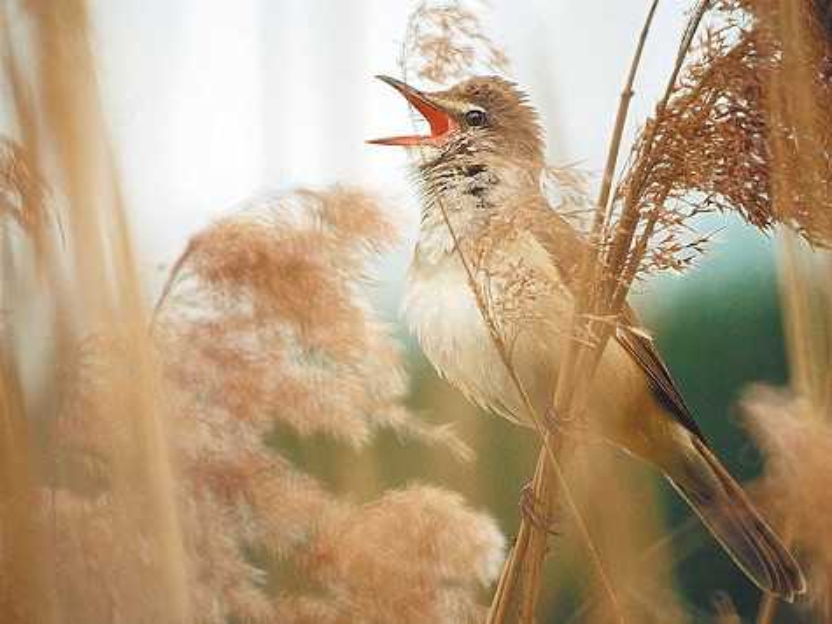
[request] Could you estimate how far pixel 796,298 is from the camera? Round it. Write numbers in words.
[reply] Forty-one centimetres
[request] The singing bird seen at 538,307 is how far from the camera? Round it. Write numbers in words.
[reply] Thirty-nine centimetres
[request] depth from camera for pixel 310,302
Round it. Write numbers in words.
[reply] Forty-two centimetres
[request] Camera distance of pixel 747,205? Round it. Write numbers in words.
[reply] Thirty-nine centimetres
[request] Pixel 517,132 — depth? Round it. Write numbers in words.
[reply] Forty-one centimetres
